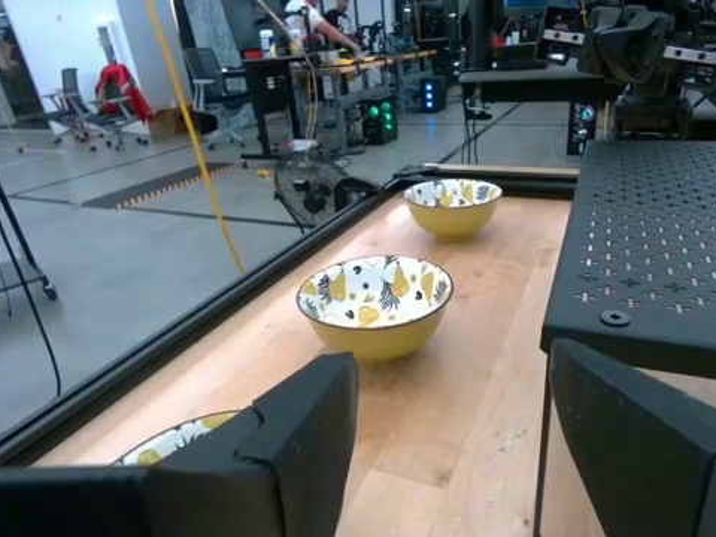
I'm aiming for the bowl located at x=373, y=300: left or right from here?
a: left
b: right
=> a
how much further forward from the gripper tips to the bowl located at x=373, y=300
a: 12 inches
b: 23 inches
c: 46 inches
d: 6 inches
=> a
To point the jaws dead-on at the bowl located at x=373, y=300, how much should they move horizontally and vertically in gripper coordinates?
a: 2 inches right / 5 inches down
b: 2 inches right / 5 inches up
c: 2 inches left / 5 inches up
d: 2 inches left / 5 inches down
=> d
